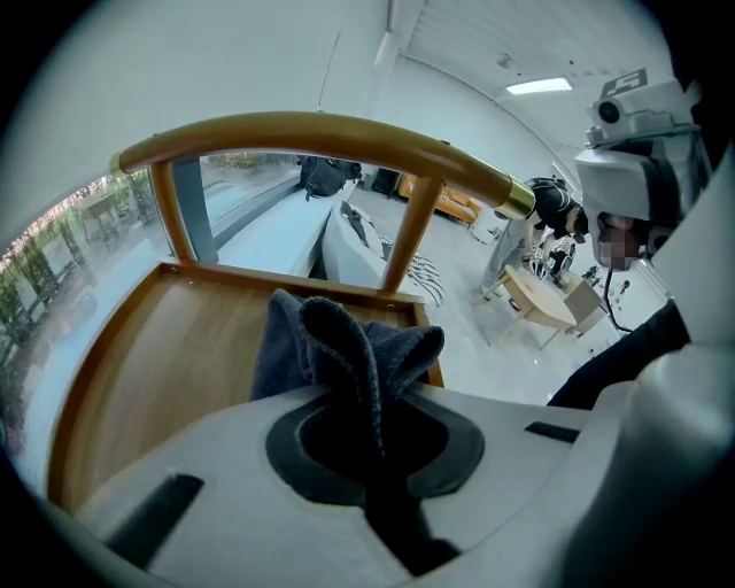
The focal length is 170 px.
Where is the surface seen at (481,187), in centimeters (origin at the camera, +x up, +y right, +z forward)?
(7.1, 7.8, 9.6)

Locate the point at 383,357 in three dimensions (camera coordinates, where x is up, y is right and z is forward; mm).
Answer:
(-38, 9, 94)

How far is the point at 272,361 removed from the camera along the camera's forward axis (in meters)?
0.111

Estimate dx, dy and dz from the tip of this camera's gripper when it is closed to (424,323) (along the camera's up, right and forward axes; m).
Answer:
(0.025, 0.041, 0.035)

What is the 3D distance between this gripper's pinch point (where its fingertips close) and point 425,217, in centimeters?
11.2

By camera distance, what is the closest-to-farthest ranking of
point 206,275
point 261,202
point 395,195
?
1. point 206,275
2. point 261,202
3. point 395,195

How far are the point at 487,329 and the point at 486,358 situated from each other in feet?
1.043

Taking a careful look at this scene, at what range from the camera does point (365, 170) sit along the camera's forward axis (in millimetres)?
2848

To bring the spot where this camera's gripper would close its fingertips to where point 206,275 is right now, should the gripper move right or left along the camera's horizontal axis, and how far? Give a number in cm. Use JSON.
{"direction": "left", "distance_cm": 17.0}

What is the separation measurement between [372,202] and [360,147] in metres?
2.790

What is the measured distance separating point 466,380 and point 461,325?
438 millimetres

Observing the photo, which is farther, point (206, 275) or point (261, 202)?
point (261, 202)

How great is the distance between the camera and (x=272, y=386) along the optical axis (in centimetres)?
10.5

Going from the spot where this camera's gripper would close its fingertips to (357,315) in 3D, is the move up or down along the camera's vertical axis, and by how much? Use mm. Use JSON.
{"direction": "up", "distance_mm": 31}

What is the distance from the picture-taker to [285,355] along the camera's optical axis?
0.111 meters

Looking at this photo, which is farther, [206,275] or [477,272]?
[477,272]

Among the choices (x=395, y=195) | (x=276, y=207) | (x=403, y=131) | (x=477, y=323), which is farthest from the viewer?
(x=395, y=195)

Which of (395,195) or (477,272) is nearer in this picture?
(477,272)

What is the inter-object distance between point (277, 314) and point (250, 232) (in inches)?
28.16

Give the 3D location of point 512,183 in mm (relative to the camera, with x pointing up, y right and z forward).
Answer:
(77, 104, 91)

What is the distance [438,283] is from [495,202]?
1094 millimetres

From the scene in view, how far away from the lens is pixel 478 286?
171.3cm

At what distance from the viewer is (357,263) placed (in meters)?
0.751

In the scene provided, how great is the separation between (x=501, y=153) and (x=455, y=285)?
3.123 m

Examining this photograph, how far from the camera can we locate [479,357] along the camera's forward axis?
41.55 inches

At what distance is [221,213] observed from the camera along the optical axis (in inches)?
22.78

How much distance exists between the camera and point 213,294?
5.19 inches
